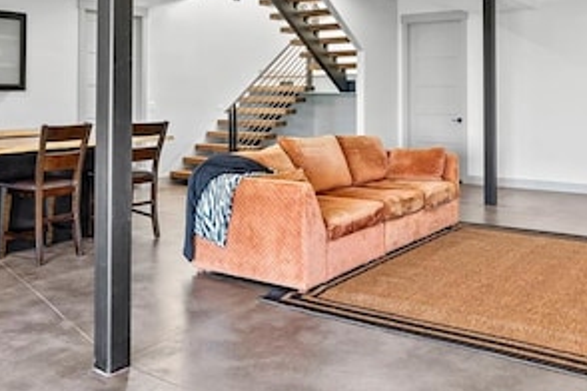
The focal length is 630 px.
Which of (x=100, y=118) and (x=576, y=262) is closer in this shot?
(x=100, y=118)

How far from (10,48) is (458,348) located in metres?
5.81

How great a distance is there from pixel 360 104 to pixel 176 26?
2.75m

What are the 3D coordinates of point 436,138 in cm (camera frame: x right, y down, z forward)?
(205, -83, 883)

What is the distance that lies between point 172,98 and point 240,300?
5.29m

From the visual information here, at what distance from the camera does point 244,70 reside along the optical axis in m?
9.65

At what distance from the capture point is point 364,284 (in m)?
4.10

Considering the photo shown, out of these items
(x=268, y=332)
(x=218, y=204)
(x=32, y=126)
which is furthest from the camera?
(x=32, y=126)

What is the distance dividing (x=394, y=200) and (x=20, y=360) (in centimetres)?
268

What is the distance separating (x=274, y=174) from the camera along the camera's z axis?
4422 mm

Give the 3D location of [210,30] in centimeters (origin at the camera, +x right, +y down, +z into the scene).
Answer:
(-119, -242, 902)

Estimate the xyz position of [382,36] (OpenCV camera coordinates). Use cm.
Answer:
(123, -220, 839)

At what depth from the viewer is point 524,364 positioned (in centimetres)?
290

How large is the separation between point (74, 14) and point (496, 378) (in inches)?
255

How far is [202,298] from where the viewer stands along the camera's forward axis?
3.99m

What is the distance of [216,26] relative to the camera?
9.11 m

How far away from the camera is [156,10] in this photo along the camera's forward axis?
8.29 meters

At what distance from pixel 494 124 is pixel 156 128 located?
156 inches

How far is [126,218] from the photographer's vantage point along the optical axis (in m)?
2.96

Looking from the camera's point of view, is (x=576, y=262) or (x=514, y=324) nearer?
(x=514, y=324)

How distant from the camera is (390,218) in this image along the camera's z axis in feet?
15.5

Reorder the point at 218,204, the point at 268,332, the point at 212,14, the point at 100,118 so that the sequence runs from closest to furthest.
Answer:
the point at 100,118, the point at 268,332, the point at 218,204, the point at 212,14

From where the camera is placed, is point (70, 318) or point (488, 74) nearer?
point (70, 318)
